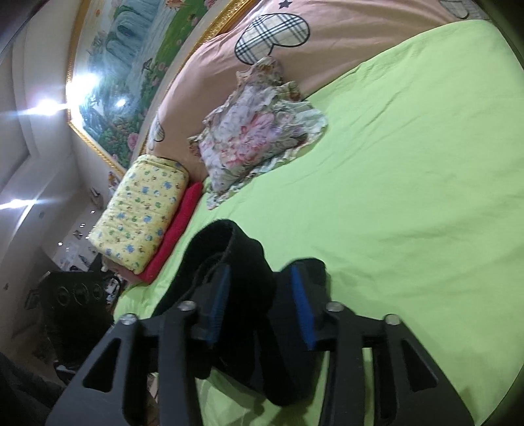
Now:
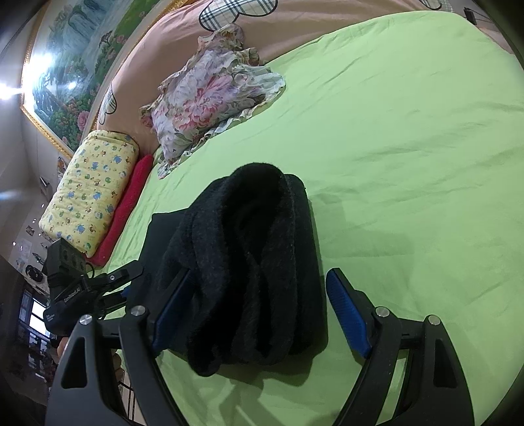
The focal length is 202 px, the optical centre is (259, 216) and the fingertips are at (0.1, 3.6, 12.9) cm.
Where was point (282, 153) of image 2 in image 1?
[318, 212]
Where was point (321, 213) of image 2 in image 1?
[337, 293]
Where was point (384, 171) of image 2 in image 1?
[404, 259]
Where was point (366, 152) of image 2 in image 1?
[394, 231]
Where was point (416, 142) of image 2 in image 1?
[447, 224]
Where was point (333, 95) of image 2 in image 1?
[373, 145]
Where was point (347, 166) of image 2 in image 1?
[372, 246]
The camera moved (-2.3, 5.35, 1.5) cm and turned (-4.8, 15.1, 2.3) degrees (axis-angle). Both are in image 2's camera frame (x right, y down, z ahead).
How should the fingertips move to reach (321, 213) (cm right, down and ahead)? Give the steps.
Match in image 1: (337, 293)
Lens distortion: too large to triangulate
Estimated depth: about 15.6 cm
Right of the camera = (x - centre x) * depth / focal length = (321 - 259) * 15.6 / 202 = 4.8 cm
Down from the camera = (y - centre y) * depth / focal length = (213 - 216) * 15.6 / 202 = -0.2 cm
Offset = (right, down, depth) - fingertips = (4.8, -0.2, 15.6) - (0.1, 3.6, 12.9) = (4.7, -3.8, 2.7) cm
Would the fingertips close on that exact spot? no
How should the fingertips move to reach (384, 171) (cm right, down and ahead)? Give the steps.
Match in image 1: (404, 259)
Lens distortion: too large to triangulate
Estimated depth: about 13.5 cm
Right of the camera: about 9.9 cm
Down from the camera: about -3.6 cm
Offset = (right, down, depth) - fingertips = (9.9, -3.6, 13.5) - (0.1, 3.6, 12.9) = (9.8, -7.2, 0.6) cm
Would the fingertips close on that exact spot? no
